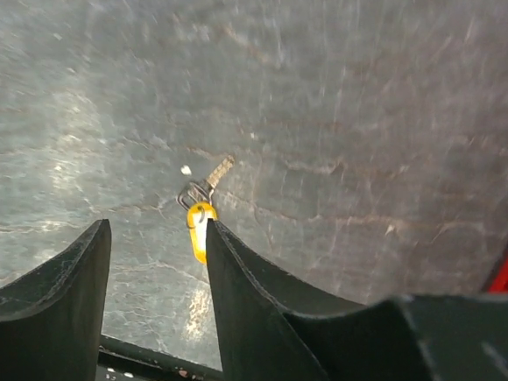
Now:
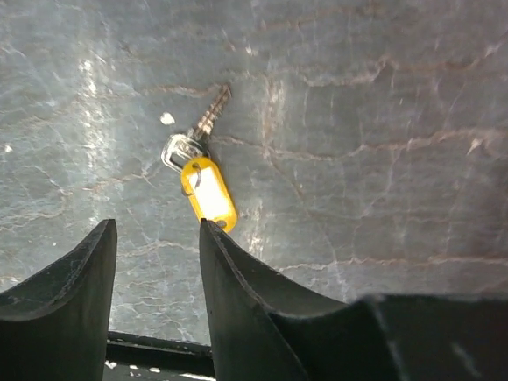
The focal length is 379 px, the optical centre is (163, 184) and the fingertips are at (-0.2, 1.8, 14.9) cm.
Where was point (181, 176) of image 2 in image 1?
[188, 213]
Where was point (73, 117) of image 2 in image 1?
[116, 155]
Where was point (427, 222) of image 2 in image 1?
[355, 280]
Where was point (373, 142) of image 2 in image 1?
[325, 214]
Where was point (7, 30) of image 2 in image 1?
[84, 83]
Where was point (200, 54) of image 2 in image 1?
[218, 130]
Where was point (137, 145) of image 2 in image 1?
[159, 185]
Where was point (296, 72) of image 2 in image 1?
[281, 156]
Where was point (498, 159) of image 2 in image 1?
[404, 242]
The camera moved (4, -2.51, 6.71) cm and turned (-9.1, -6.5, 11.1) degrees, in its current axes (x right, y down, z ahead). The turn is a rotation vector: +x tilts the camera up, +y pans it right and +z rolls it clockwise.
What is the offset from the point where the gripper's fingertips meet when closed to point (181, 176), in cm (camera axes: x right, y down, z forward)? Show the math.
In image 1: (188, 213)
Lens distortion: small
Corrected for the turn = (188, 213) rotated by (9.1, 6.5, -11.1) degrees = (231, 143)
Parallax in x = 231 - 181 = 50 px
Pixels from centre = 231 - 163 = 68 px
Depth = (focal length · move right - pixels from centre · move ahead) / parallax = (379 · 4 - 68 · 6.71) / 50 = (1516 - 456.28) / 50 = 1059.72 / 50 = 21.2 cm
Right of the camera = (x - centre x) · depth / focal length = (181 - 163) · 21.2 / 379 = 1.0 cm
Down from the camera = (y - centre y) · depth / focal length = (176 - 184) · 21.2 / 379 = -0.4 cm
From the fingertips = (right, down, depth) - fingertips = (1.0, -0.4, 21.2) - (-0.2, 1.8, 14.9) = (1.2, -2.2, 6.3) cm
Between the fingers? no
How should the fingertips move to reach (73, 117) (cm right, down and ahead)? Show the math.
In image 1: (116, 155)
Lens distortion: small
Corrected for the turn = (116, 155) rotated by (9.1, 6.5, -11.1) degrees = (148, 100)
Parallax in x = 148 - 73 = 75 px
Pixels from centre = 148 - 163 = -15 px
Depth = (focal length · move right - pixels from centre · move ahead) / parallax = (379 · 4 - (-15) · 6.71) / 75 = (1516 - (-100.65)) / 75 = 1616.65 / 75 = 21.6 cm
Right of the camera = (x - centre x) · depth / focal length = (73 - 163) · 21.6 / 379 = -5.1 cm
Down from the camera = (y - centre y) · depth / focal length = (117 - 184) · 21.6 / 379 = -3.8 cm
From the fingertips = (right, down, depth) - fingertips = (-5.1, -3.8, 21.6) - (-0.2, 1.8, 14.9) = (-4.9, -5.6, 6.7) cm
Between the fingers? no
